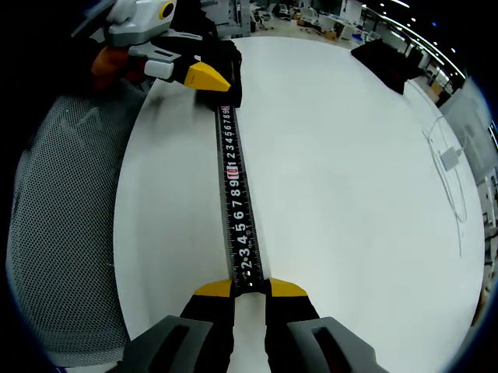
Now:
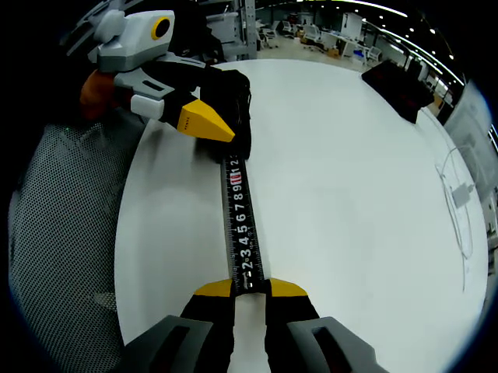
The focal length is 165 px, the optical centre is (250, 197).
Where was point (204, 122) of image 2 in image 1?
[206, 76]
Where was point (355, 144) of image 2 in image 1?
[337, 101]
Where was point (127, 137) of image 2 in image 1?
[130, 105]
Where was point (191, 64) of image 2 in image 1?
[190, 38]
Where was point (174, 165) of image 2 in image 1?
[176, 118]
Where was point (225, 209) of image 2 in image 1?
[219, 142]
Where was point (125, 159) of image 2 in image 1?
[129, 122]
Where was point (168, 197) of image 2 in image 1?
[169, 142]
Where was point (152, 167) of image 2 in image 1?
[155, 122]
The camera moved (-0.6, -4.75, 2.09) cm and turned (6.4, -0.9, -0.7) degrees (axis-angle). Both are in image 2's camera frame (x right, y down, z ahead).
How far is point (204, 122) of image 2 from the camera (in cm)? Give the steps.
In image 1: (206, 76)
Lens distortion: too large to triangulate
Estimated depth: about 12.1 cm
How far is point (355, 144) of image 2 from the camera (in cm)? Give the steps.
In image 1: (337, 101)
Lens distortion: too large to triangulate
Estimated depth: about 17.9 cm
